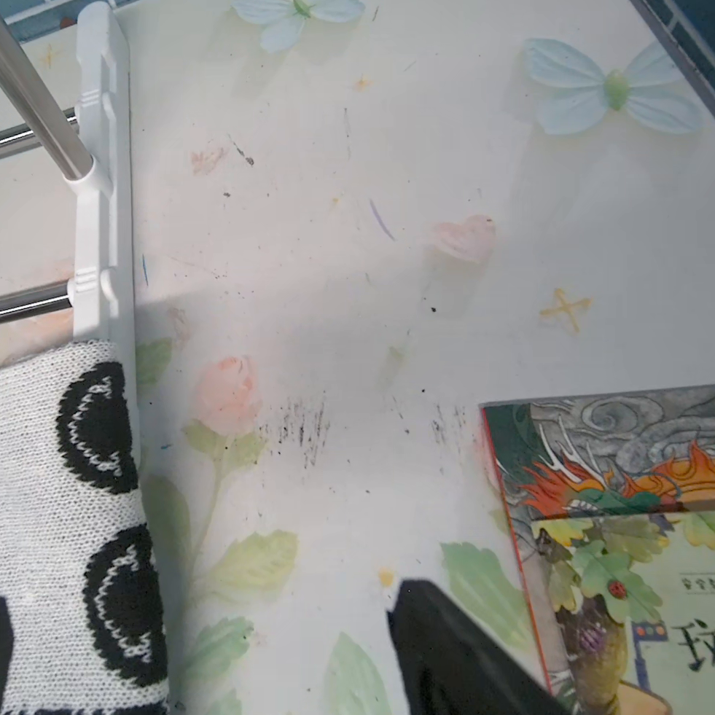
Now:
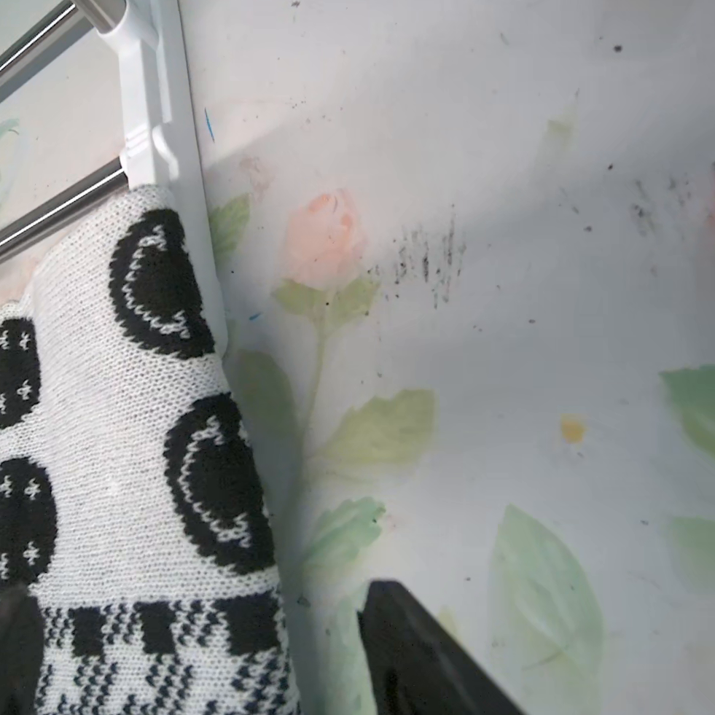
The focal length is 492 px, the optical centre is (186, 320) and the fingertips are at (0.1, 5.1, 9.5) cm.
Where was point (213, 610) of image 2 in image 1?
out of view
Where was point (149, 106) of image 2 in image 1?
[100, 251]
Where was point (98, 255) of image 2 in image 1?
[49, 390]
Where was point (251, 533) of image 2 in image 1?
[152, 649]
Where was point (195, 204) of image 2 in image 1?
[127, 339]
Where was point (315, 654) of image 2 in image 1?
out of view
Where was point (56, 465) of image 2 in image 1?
out of view
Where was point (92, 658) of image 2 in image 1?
out of view
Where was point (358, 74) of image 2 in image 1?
[267, 268]
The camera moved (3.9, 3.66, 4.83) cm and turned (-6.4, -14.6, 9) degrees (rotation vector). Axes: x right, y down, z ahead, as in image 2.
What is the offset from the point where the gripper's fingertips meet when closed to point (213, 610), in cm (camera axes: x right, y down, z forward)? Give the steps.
Same point in image 1: out of view, so can't triangulate
Depth ≈ 18.3 cm
Right of the camera ≈ 1.0 cm
Down from the camera ≈ 10.1 cm
From the fingertips = (right, down, depth) − fingertips = (1.0, 10.1, 18.3) − (0.1, 5.1, 9.5) = (0.9, 5.0, 8.8) cm
If I closed now, would that point be between the fingertips? no
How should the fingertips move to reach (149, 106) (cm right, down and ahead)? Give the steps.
Same point in image 1: (100, 251)
Lens distortion: small, but non-square pixels can throw off triangulation
Depth ≈ 27.9 cm
Right of the camera ≈ -2.1 cm
Down from the camera ≈ -11.3 cm
From the fingertips = (right, down, depth) − fingertips = (-2.1, -11.3, 27.9) − (0.1, 5.1, 9.5) = (-2.2, -16.4, 18.4) cm
If I closed now, would that point be between the fingertips? no
